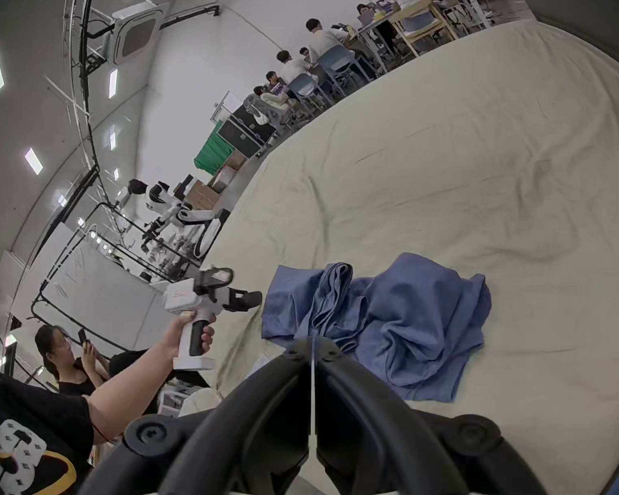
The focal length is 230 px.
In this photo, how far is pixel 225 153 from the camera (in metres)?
8.057

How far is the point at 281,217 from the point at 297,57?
20.558ft

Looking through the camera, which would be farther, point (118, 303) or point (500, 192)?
point (118, 303)

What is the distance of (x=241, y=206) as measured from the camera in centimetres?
134.5

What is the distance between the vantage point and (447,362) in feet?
0.662

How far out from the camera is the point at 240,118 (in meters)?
4.857

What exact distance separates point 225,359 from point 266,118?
3.939m

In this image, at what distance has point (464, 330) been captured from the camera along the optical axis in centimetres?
20.1

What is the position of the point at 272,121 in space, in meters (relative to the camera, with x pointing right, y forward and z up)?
(-0.649, 3.595, 2.200)

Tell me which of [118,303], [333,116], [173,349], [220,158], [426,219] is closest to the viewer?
[426,219]

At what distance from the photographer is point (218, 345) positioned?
617 millimetres

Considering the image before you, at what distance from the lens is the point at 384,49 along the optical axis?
2.767m

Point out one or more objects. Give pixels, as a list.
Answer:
- person (62, 354)

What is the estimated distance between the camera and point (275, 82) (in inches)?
161.31

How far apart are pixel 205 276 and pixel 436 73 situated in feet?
3.115

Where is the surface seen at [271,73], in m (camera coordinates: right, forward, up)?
(-0.868, 4.159, 3.911)

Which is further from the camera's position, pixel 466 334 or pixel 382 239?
pixel 382 239

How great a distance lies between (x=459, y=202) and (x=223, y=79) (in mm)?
8111
